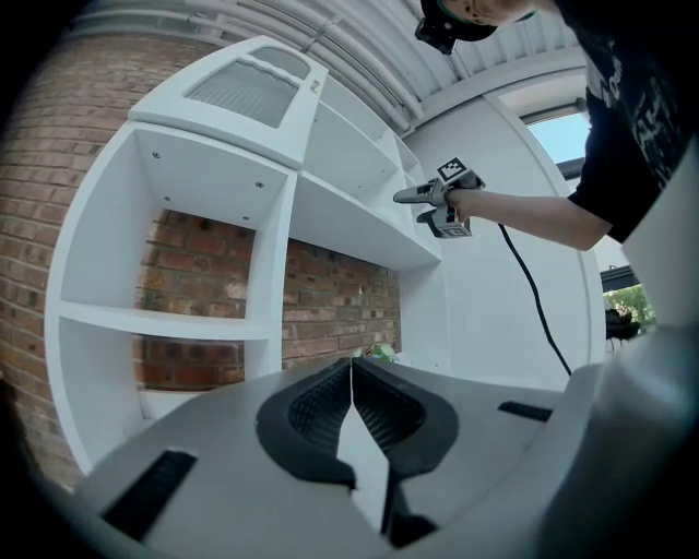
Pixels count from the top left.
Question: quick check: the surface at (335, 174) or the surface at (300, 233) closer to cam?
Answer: In the depth comparison of the surface at (335, 174) and the surface at (300, 233), the closer one is the surface at (300, 233).

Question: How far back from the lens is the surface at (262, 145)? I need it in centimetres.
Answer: The camera is separated from the surface at (262, 145) by 18.7 cm.

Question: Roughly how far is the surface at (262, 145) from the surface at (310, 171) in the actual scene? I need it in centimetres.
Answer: The distance from the surface at (262, 145) to the surface at (310, 171) is 45.1 cm.

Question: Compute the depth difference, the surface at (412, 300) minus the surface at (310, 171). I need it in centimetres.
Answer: Along the optical axis, the surface at (412, 300) is offset behind the surface at (310, 171) by 20.4 cm.

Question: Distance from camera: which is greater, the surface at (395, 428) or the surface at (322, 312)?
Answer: Between the surface at (395, 428) and the surface at (322, 312), the more distant from the lens is the surface at (322, 312).

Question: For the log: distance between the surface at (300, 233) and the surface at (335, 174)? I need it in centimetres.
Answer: The distance separating the surface at (300, 233) and the surface at (335, 174) is roughly 33.7 cm.

